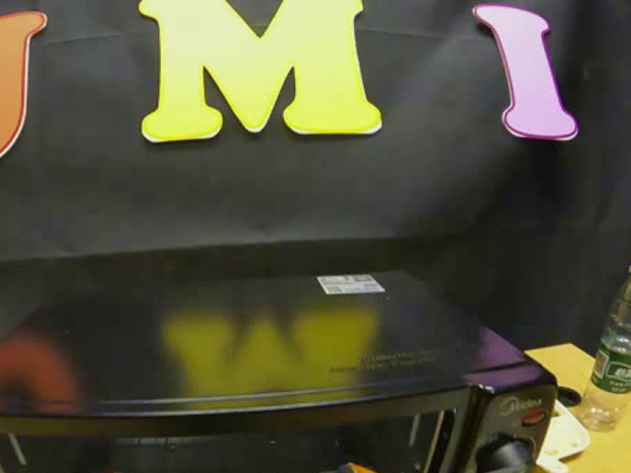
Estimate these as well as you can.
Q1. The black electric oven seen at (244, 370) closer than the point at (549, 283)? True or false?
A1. true

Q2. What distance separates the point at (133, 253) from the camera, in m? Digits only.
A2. 0.55

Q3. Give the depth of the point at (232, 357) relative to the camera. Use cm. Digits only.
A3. 21

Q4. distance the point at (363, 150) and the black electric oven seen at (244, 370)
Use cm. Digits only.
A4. 48

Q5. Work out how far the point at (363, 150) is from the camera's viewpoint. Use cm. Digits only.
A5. 62

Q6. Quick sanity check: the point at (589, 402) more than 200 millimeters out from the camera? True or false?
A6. true

